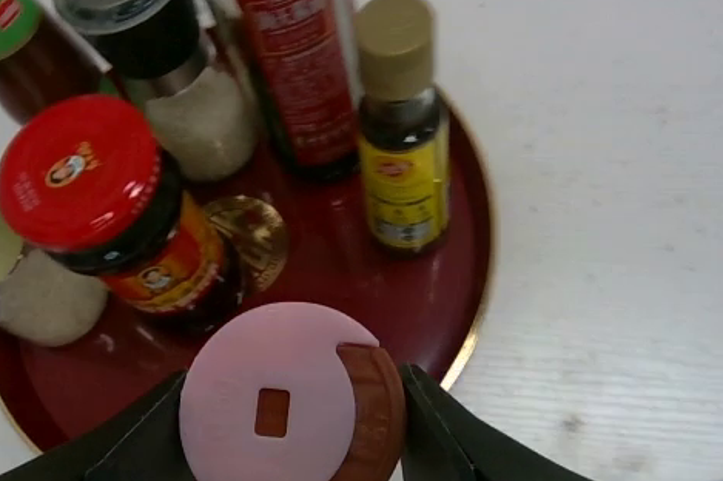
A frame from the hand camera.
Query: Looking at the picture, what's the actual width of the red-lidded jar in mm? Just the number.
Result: 55
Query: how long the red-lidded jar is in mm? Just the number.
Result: 127
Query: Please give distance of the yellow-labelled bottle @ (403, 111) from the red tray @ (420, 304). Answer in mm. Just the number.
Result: 122
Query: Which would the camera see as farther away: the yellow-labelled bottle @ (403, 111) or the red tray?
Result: red tray
